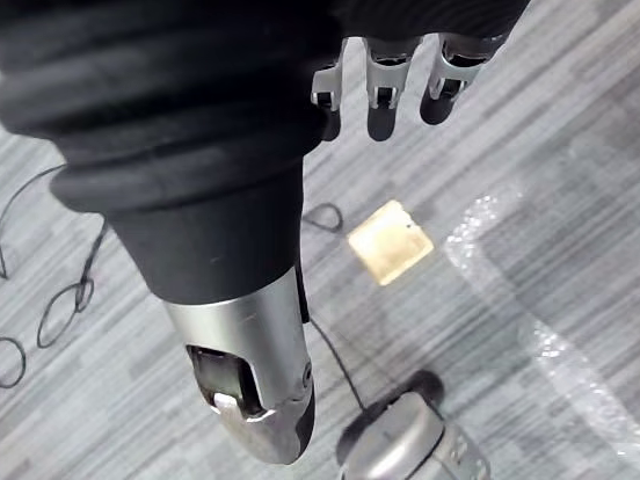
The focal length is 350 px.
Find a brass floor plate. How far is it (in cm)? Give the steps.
Pixel: (392, 242)
Edge pixels: (362, 262), (415, 222)
Apparent size = sqrt((415 - 362)^2 + (262 - 222)^2) = 66 px
Physical size: about 11.4 cm
Depth = focal length * physical size / apparent size = 350 * 11.4 / 66 = 60.5 cm
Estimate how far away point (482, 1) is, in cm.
7.9
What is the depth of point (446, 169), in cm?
60.0
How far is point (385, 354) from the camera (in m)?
0.57
